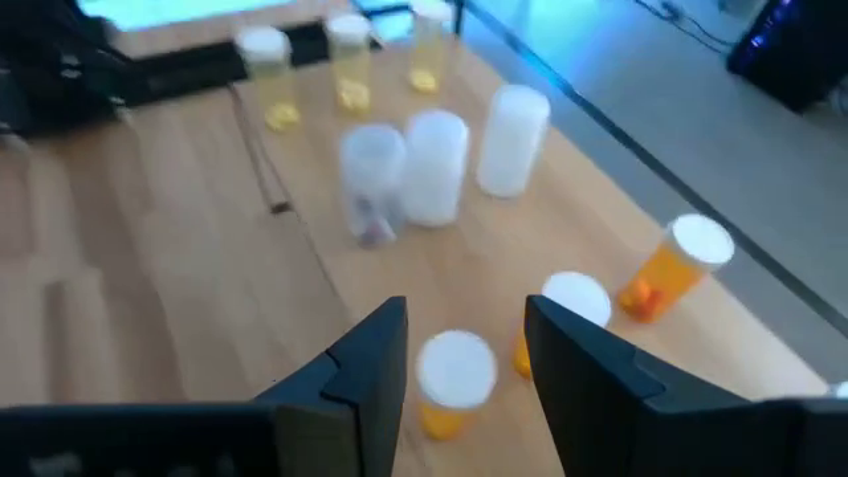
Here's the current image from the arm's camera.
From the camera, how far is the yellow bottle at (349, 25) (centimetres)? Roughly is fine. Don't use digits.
Twenty-seven centimetres.
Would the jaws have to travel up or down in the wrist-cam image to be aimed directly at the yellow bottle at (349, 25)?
Up.
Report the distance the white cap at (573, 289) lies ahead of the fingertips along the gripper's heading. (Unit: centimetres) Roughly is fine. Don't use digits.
Five centimetres.
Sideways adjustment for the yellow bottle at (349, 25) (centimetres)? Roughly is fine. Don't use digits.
Left six centimetres.
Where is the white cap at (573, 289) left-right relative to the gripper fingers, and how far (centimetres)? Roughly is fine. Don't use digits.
Right four centimetres.
